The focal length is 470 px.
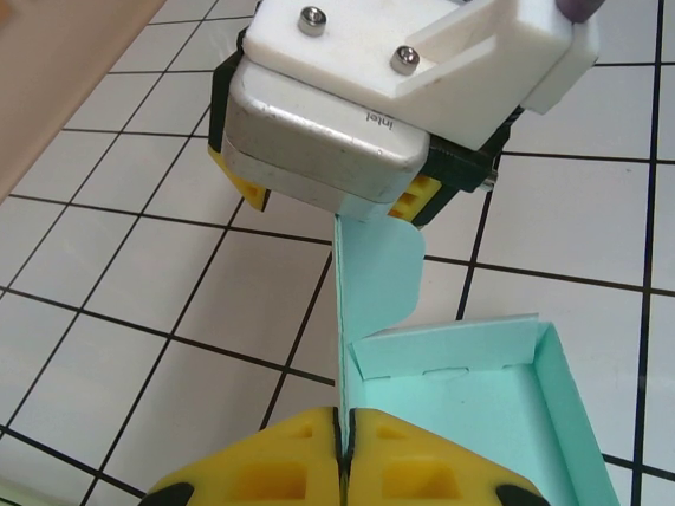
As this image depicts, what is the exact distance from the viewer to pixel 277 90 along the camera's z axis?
9.0 cm

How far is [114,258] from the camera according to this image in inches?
16.11

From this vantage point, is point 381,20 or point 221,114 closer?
point 381,20

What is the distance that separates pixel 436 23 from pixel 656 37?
0.382 m

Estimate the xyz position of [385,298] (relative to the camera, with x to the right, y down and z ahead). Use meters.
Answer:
(0.023, 0.022, 0.220)

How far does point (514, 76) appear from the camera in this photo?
82mm

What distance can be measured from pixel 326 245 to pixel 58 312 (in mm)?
238

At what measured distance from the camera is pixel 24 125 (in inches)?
21.55

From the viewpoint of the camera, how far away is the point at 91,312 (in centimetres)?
38.2

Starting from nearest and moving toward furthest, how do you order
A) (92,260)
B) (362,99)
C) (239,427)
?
1. (362,99)
2. (239,427)
3. (92,260)

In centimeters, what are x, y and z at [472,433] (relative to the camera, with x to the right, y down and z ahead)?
(7.4, 9.8, 25.2)

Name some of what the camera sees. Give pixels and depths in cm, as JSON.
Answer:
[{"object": "end wall", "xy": [459, 352], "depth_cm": 25.8}]

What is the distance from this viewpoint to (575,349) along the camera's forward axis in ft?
0.857

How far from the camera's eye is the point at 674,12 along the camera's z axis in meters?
0.379

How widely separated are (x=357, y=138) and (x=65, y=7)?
2.158 feet

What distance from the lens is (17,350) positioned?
382 mm

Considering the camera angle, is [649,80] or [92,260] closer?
[649,80]

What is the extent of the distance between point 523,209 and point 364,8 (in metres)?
0.253
